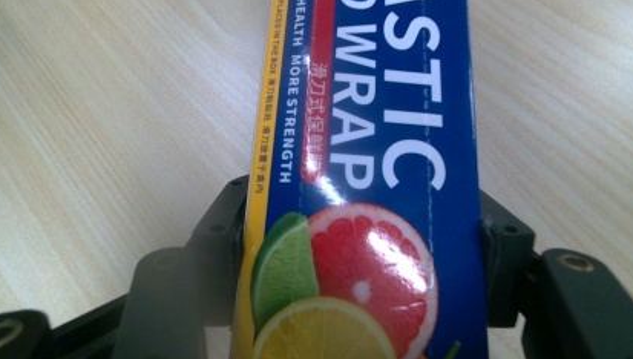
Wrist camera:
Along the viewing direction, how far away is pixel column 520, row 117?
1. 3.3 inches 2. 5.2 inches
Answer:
2. 5.2 inches
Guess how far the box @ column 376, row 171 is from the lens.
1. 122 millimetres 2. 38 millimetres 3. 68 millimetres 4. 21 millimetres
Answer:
3. 68 millimetres
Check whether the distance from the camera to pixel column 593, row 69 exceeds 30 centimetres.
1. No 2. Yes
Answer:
1. No
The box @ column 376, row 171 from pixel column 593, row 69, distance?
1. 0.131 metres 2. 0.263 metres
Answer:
1. 0.131 metres
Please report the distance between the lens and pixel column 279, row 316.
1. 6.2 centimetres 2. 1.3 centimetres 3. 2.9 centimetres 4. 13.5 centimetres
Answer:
1. 6.2 centimetres
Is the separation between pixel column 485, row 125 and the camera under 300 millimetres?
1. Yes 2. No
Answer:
1. Yes
